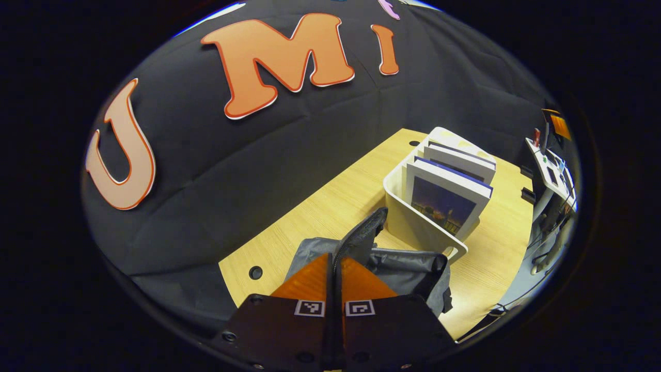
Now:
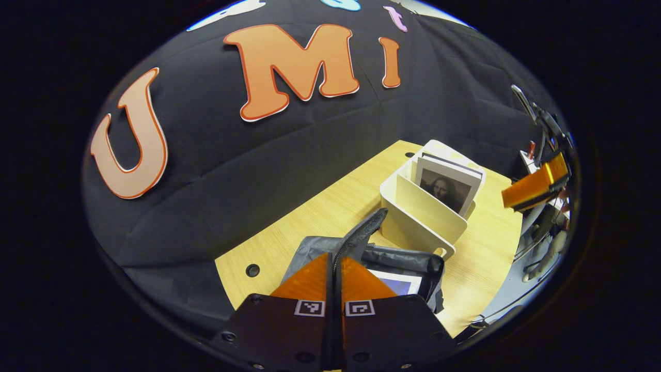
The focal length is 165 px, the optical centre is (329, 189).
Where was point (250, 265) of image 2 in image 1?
[253, 267]
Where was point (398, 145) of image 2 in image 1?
[402, 134]
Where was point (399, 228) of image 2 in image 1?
[408, 223]
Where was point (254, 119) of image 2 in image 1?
[240, 116]
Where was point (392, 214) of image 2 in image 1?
[400, 209]
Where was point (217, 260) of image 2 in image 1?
[220, 263]
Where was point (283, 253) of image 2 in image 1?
[285, 253]
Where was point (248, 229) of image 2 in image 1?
[248, 230]
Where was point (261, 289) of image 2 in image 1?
[263, 290]
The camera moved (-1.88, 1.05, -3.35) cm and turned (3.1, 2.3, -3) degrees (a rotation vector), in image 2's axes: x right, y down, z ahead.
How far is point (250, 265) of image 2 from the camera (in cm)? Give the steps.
Same point in image 1: (253, 267)
Lens distortion: too large to triangulate
Estimated depth ~ 45.2 cm
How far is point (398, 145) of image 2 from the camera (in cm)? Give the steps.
Same point in image 1: (402, 134)
Lens distortion: too large to triangulate
Estimated depth ~ 85.0 cm
